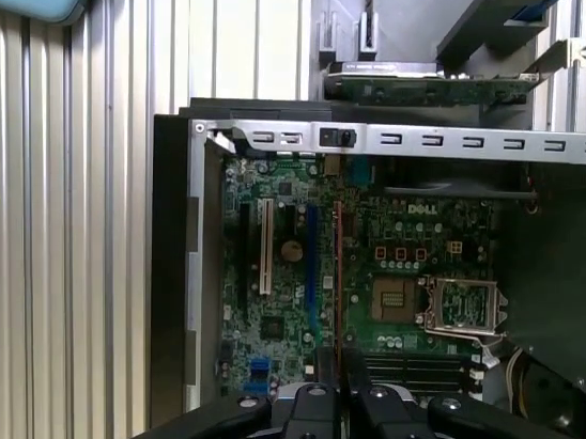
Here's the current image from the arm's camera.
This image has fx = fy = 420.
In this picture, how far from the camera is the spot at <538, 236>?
About 31.2 centimeters.

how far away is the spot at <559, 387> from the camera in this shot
Estimated at 38.9 centimeters.

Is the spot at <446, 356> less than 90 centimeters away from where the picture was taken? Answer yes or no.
yes

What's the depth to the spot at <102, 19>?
Maybe 40.4 centimeters.

